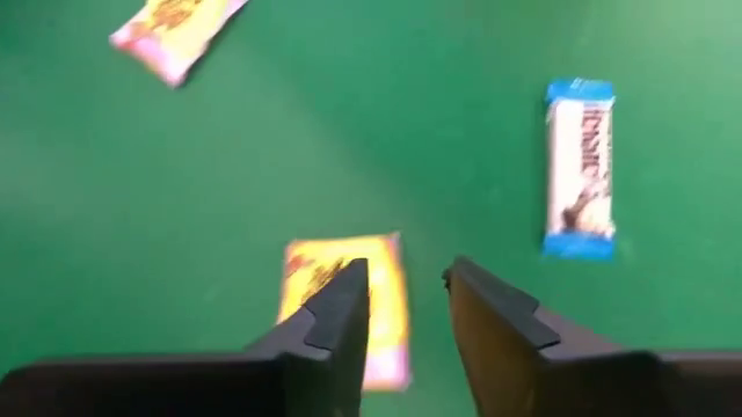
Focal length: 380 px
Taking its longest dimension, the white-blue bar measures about 10 cm.
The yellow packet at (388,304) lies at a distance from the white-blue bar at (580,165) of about 12 cm.
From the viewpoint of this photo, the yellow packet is 20 cm away.
